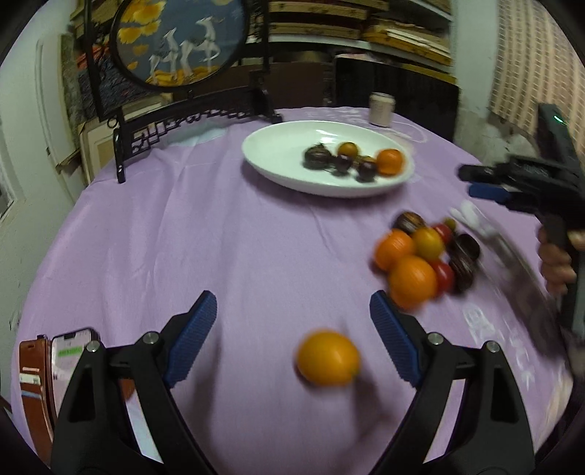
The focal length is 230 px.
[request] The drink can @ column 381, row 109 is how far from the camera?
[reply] The drink can @ column 381, row 109 sits about 48.7 cm away.
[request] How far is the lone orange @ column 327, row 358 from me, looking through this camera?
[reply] The camera is 10.8 cm from the lone orange @ column 327, row 358.
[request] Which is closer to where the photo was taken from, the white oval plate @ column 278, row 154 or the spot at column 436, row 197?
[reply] The spot at column 436, row 197, I think.
